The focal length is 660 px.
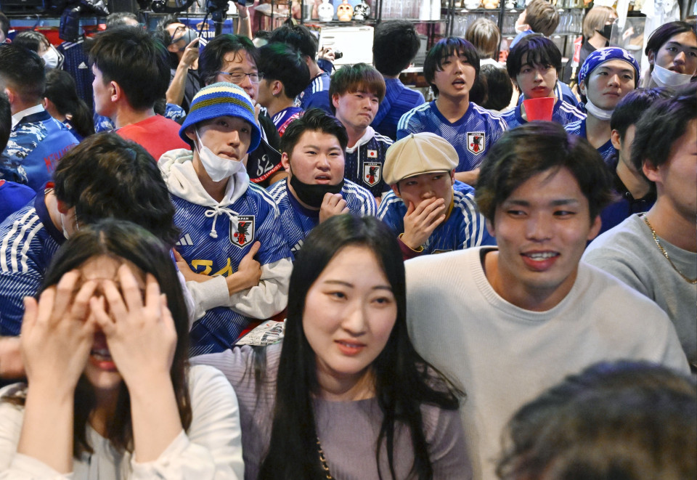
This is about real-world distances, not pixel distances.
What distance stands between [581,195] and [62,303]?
3.73ft

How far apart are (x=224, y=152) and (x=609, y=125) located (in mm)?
1915

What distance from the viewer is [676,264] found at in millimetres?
1701

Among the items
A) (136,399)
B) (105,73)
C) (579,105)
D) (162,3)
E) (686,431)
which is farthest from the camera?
(162,3)

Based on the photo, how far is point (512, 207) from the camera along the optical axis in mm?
1553

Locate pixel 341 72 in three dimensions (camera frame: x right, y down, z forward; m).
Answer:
(-0.04, -0.90, 3.55)

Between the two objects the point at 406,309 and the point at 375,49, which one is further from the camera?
the point at 375,49

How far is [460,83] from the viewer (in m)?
3.63

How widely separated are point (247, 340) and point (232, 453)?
2.73 feet

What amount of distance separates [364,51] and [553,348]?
18.2ft

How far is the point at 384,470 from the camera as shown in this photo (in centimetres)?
145

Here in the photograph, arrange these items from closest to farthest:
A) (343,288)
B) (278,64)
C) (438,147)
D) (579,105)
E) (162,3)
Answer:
1. (343,288)
2. (438,147)
3. (278,64)
4. (579,105)
5. (162,3)

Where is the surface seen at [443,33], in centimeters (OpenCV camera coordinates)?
(104, -226, 722)

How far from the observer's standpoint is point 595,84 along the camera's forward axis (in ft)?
11.3

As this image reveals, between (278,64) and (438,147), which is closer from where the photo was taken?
(438,147)

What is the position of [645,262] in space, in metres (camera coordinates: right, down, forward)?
(0.77, 0.06, 1.71)

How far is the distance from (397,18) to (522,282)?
5.86 meters

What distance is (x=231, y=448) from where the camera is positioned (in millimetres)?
1306

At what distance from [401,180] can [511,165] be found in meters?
0.94

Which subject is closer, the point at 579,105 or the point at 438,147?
the point at 438,147

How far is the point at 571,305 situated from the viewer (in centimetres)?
155

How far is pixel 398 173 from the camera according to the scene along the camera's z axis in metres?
2.44

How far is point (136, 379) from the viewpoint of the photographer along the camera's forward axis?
1.19m
